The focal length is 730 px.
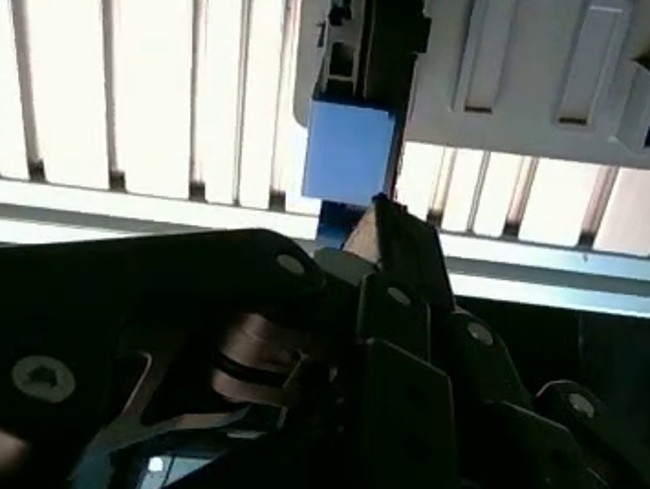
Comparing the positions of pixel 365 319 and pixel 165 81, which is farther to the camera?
pixel 165 81

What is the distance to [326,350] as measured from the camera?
11.2 cm

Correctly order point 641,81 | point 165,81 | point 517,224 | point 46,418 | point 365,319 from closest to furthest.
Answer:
point 46,418 → point 365,319 → point 641,81 → point 165,81 → point 517,224

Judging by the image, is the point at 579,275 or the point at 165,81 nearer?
the point at 165,81

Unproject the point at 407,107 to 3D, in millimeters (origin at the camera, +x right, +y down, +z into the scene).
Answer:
(21, -34, 183)

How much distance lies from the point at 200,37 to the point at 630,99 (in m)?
0.19

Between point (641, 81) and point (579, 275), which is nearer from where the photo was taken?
point (641, 81)

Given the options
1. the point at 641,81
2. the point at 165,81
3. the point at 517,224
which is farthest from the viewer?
the point at 517,224

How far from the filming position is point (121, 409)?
0.10m

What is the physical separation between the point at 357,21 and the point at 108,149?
215mm

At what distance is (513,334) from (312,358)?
4.400 feet

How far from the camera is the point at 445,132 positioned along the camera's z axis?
1.108ft

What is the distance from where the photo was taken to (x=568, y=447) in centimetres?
9.3

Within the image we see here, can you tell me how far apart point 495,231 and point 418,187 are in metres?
0.05

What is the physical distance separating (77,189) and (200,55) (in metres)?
0.09

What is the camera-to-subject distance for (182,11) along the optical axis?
0.33 metres

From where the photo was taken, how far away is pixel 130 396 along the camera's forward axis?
100 millimetres

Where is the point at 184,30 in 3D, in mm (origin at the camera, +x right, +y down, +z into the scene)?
(-62, -94, 329)

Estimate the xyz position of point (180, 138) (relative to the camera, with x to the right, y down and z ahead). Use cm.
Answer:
(-6.9, -5.0, 35.3)

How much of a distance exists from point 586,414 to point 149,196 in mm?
291

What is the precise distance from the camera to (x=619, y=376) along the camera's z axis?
1.44 m

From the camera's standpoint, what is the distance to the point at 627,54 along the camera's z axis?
0.32m

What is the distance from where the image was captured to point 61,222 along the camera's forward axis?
0.38 metres
